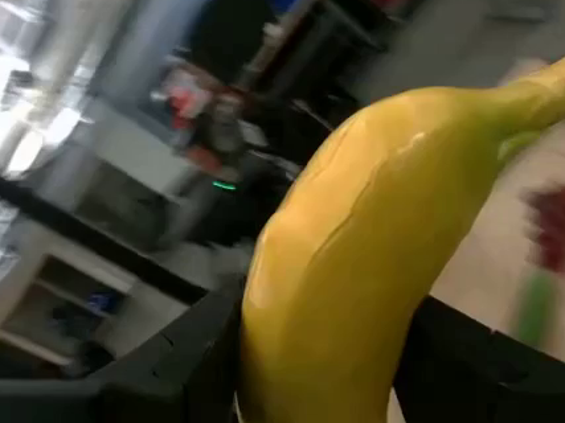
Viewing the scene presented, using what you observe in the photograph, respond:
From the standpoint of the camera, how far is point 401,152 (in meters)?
0.07

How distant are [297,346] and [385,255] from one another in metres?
0.02

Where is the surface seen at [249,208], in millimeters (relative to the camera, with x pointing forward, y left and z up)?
(395, 31, 3)

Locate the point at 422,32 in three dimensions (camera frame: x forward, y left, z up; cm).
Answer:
(377.8, -121.7, 155.9)

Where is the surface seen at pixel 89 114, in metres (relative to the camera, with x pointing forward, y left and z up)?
(5.169, 2.381, 1.195)

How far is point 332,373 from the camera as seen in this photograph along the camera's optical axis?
0.253 ft

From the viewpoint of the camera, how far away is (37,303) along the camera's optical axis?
489.4cm

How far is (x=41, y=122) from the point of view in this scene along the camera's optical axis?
4.43 metres

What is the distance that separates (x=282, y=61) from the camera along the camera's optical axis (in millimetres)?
4031

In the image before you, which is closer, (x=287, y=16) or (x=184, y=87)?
(x=184, y=87)

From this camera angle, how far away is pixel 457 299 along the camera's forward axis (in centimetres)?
67.5

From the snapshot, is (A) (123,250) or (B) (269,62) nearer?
(A) (123,250)

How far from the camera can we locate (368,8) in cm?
421.1

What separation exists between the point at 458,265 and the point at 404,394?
68.6 cm

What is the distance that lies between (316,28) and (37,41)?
250.5cm

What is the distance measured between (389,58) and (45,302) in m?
4.67

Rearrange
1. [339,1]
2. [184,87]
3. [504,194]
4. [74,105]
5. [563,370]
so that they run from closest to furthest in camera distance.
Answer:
[563,370] → [504,194] → [184,87] → [339,1] → [74,105]

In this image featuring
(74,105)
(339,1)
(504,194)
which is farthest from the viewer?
(74,105)

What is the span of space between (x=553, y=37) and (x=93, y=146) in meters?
4.78

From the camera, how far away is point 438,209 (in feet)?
0.25

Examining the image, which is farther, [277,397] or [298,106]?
[298,106]

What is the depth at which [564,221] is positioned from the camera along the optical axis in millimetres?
557
